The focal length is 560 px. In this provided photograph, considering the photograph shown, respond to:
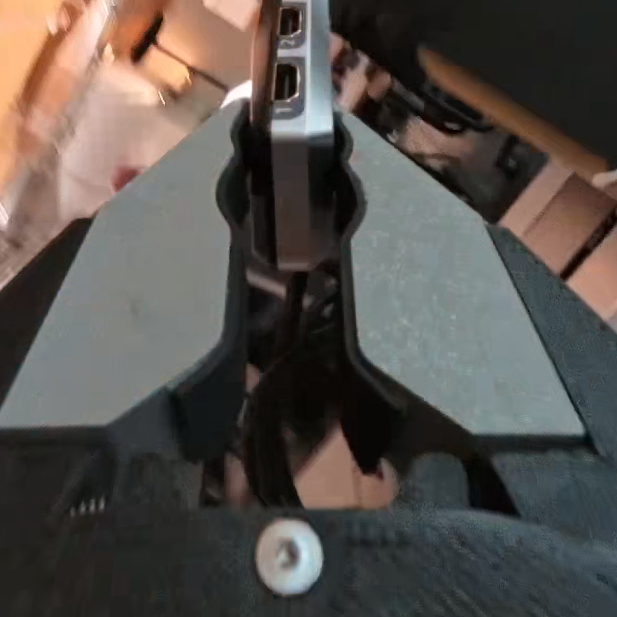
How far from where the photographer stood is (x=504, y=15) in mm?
362

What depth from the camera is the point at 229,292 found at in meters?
0.082

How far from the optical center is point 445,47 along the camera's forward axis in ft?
1.255

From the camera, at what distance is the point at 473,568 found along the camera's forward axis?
57mm

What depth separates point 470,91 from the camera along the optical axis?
0.381 meters

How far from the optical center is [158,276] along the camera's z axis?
0.084 meters

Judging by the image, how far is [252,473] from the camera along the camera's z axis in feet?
0.999

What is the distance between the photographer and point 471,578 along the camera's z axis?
0.057 meters
